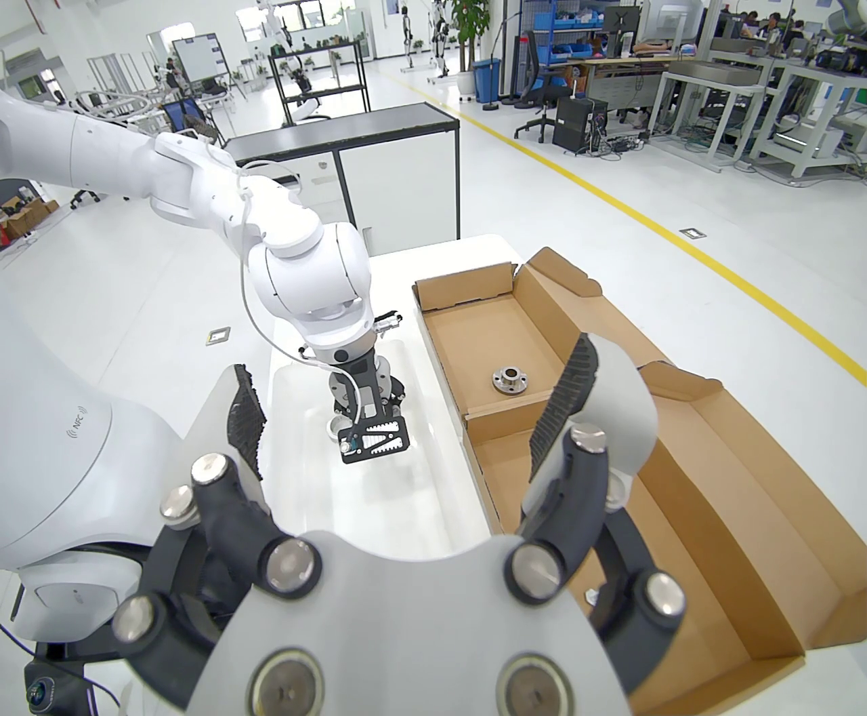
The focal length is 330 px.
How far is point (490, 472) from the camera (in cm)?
43.4
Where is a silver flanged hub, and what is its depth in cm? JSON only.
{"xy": [510, 381], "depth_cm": 51.7}
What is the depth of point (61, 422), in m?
0.325
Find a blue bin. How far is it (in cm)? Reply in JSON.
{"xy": [485, 81], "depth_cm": 447.0}
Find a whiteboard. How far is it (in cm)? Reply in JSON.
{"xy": [200, 53], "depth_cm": 406.4}
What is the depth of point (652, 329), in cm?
149.3
